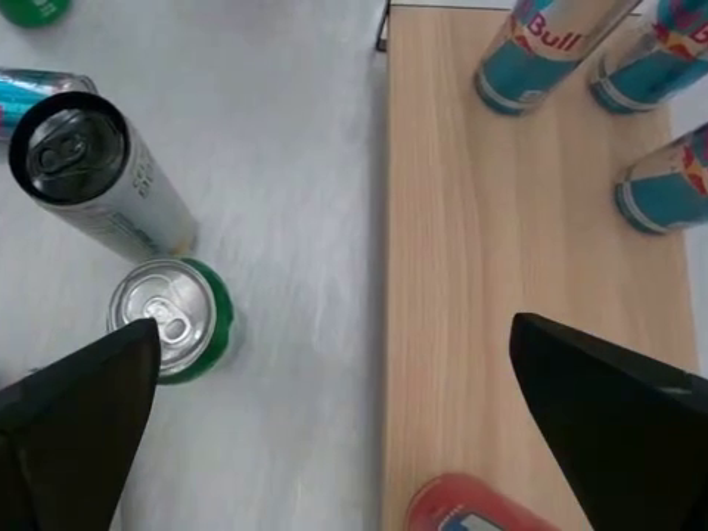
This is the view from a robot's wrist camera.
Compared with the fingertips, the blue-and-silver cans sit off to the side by 20.7 centimetres right.
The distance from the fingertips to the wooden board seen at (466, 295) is 22.7 centimetres.
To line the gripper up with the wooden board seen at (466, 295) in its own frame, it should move 10.5 centimetres right and 7.2 centimetres down.
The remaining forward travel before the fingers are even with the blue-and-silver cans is 16.2 centimetres.
